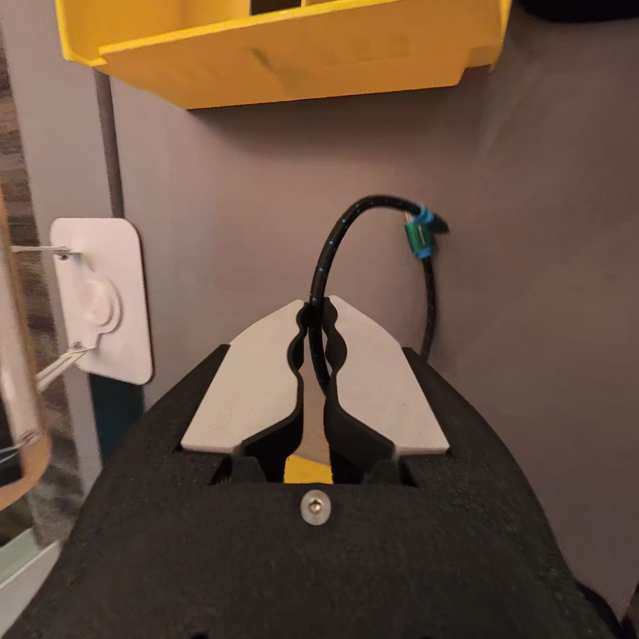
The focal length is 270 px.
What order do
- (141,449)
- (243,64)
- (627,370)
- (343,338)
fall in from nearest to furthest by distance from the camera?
(141,449)
(343,338)
(243,64)
(627,370)

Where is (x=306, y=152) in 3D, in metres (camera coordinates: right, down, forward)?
(-0.012, -0.158, 0.254)

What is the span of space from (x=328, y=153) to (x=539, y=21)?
0.17 metres

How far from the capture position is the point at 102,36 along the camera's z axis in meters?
0.21

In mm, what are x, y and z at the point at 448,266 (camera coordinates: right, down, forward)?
(114, -46, 236)

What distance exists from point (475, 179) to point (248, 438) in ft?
0.83

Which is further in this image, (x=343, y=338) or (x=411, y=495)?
(x=343, y=338)

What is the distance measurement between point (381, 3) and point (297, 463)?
0.38m

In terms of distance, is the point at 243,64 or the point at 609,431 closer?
the point at 243,64

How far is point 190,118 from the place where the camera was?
0.28m

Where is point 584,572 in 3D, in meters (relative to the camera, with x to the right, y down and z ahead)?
(0.249, 0.238, 0.252)

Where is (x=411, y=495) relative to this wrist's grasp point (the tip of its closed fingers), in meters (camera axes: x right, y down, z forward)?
(0.019, 0.042, -0.093)

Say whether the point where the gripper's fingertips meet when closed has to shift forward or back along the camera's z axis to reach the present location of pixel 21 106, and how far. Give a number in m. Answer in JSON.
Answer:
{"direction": "forward", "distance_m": 0.212}

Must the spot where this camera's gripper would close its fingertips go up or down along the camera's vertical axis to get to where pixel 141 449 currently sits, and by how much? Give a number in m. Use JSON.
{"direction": "down", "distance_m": 0.039}

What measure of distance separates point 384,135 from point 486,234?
4.75 inches

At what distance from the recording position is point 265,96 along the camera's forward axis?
0.783 ft

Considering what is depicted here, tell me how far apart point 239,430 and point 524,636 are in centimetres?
5.9

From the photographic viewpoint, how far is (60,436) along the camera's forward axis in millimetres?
1874

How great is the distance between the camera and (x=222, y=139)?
0.28m

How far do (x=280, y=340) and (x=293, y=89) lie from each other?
0.777ft

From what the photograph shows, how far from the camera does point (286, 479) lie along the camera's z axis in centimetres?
28.7

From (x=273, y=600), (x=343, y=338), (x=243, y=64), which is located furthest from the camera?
(x=243, y=64)

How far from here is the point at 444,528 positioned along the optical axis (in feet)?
0.15

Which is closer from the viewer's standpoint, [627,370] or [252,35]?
[252,35]

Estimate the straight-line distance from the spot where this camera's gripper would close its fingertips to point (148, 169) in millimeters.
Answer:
309

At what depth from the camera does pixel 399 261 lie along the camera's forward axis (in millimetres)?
249

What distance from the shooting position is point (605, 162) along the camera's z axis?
19.1 cm
